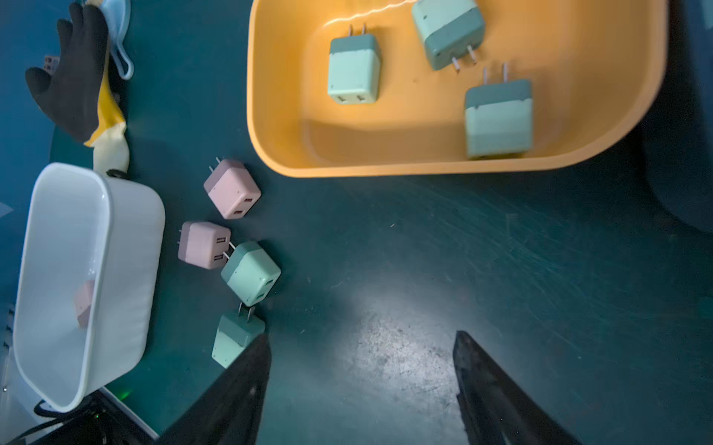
Is the yellow bin nearer the camera than the pink plug @ [231, 187], or is it the reverse? the yellow bin
how wide would u say the pink plug @ [231, 187] is approx. 1.8 inches
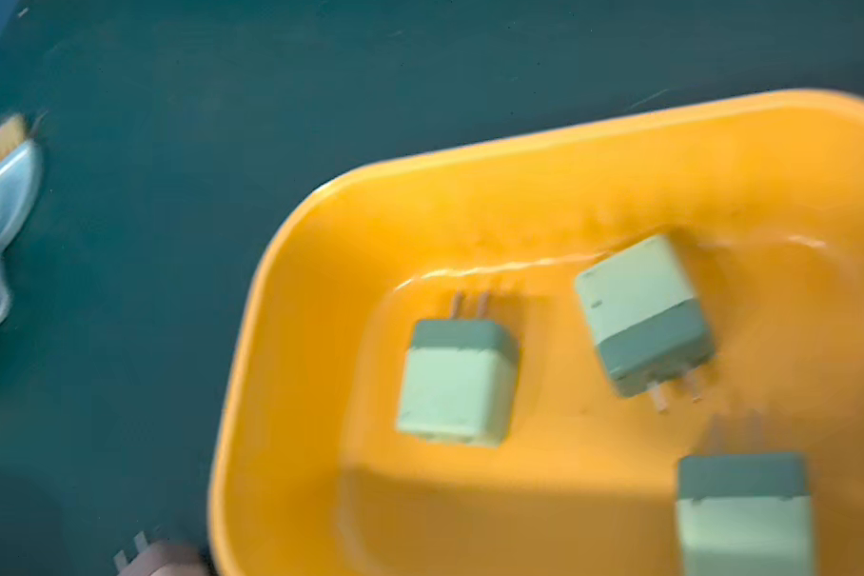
how wide would u say the teal plug @ [463, 350] is approx. 1.8 inches
